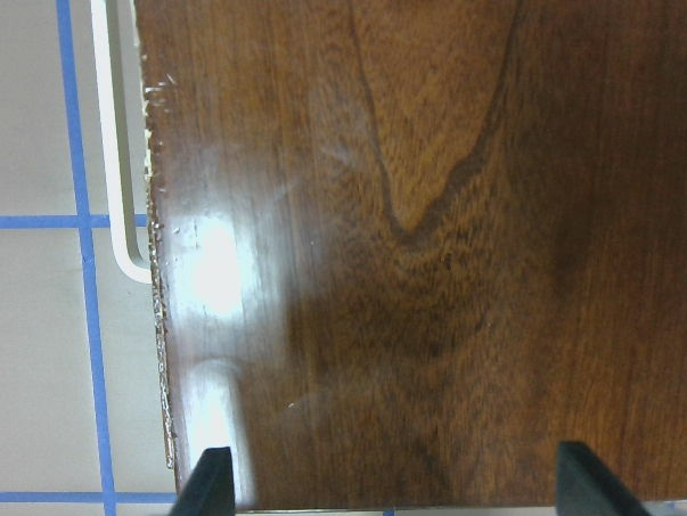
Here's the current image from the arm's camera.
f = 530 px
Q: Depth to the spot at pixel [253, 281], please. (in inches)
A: 8.3 in, roughly.
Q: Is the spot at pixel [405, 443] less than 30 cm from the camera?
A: Yes.
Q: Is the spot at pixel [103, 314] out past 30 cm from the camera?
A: Yes.
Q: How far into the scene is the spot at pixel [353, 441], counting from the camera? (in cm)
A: 22.0 cm or so.
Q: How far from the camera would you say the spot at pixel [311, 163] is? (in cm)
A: 20.3 cm, roughly.
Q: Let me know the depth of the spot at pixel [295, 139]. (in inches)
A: The camera is 8.0 in from the spot at pixel [295, 139].
